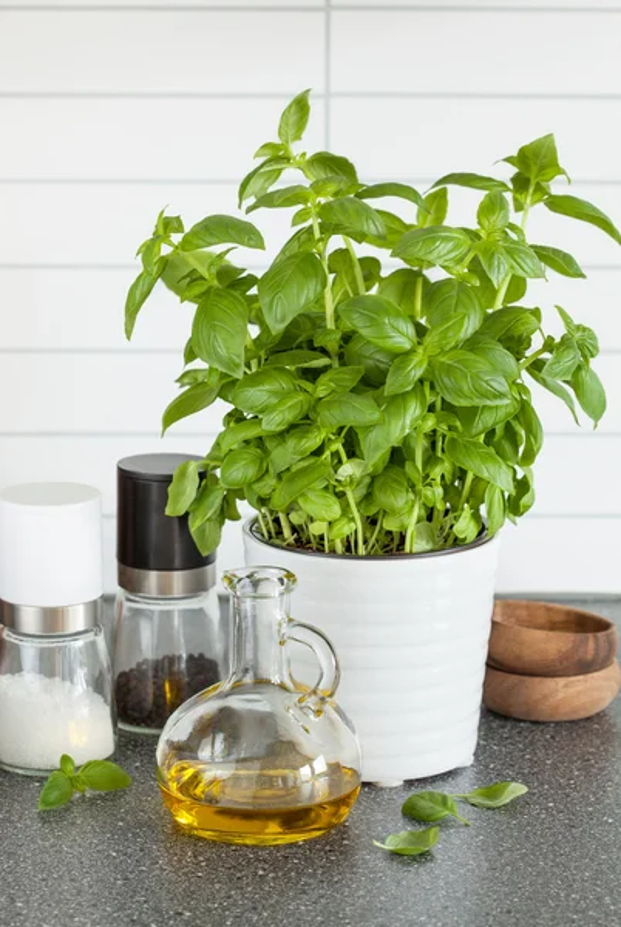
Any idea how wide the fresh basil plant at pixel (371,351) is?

24.8 cm

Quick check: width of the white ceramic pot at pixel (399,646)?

10.5 cm

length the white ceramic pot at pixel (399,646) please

16.8 cm

